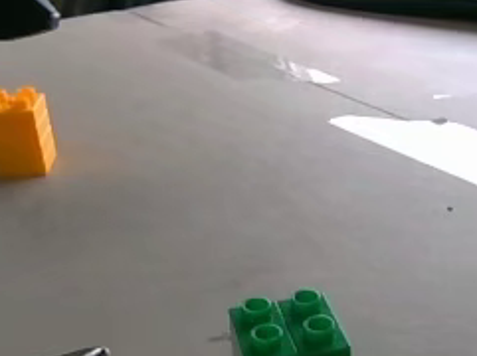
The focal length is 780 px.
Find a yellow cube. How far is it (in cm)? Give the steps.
Position in the image: (14, 129)
Edges: (7, 91), (26, 178)
Size in the image = √((26 − 7)² + (178 − 91)²) = 89 px
True size ≈ 4.6 cm
Distance from the camera = focal length × true size / size in the image = 780 × 4.6 / 89 = 40.3 cm
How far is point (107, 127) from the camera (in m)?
0.478
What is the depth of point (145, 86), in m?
0.552
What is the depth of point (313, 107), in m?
0.494
